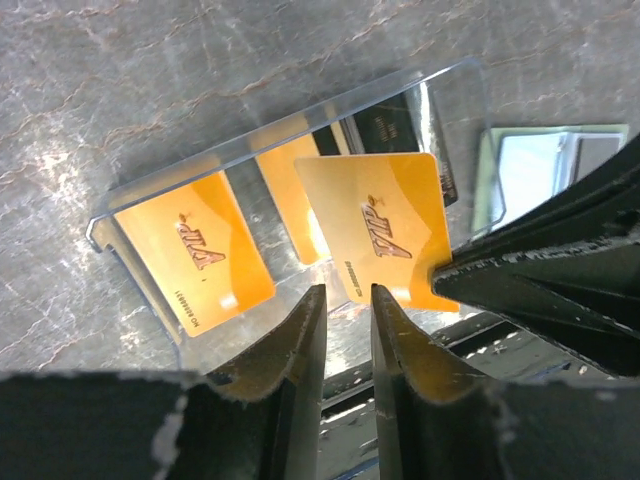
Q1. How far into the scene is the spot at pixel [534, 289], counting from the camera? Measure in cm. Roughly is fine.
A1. Approximately 15 cm.

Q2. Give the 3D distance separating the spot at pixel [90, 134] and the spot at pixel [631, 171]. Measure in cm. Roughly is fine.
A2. Approximately 23 cm.

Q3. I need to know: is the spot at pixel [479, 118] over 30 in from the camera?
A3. Nope.

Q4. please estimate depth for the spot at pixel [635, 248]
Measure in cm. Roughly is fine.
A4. Approximately 12 cm.

